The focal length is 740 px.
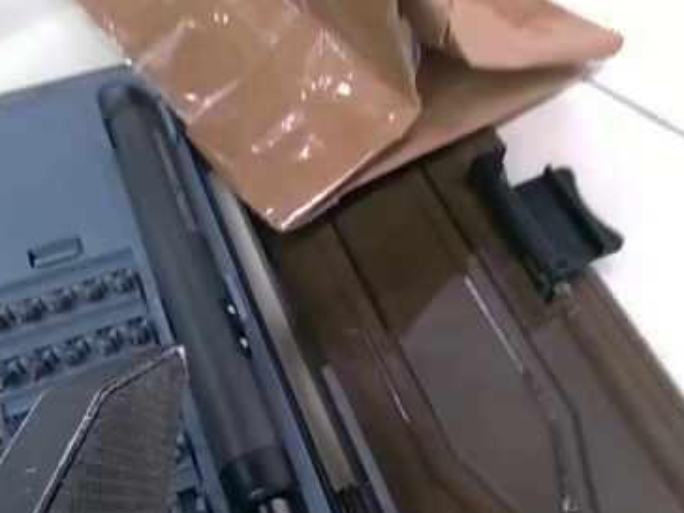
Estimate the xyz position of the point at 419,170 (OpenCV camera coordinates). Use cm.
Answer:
(2.3, -2.5, 22.4)

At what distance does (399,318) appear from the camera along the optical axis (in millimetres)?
198

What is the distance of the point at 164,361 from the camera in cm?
9.3

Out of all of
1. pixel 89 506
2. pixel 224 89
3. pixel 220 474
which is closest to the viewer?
pixel 89 506

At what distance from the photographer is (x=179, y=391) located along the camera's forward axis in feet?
0.320

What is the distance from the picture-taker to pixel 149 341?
17.8 centimetres

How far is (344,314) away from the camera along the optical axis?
19.8 centimetres

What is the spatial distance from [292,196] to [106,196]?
2.05 inches

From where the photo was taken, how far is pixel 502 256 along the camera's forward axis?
0.688ft

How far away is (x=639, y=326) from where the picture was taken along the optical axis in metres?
0.204

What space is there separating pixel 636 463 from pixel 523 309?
0.160ft

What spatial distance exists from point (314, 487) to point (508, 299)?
0.255 ft

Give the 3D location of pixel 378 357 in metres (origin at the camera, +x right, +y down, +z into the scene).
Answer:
(0.009, 0.026, 0.191)

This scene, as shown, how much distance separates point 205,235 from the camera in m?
0.200

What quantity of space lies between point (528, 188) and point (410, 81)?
0.163ft

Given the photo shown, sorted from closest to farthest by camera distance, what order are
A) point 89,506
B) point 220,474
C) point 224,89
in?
1. point 89,506
2. point 220,474
3. point 224,89

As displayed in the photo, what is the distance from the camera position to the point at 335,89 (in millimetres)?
214

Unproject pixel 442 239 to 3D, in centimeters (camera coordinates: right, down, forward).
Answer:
(2.8, -0.4, 21.2)

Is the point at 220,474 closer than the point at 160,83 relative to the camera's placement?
Yes

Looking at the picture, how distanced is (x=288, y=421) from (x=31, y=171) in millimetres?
109

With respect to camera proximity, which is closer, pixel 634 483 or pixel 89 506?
pixel 89 506

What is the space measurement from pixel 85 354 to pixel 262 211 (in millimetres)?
63

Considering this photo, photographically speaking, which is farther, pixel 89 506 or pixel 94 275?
pixel 94 275
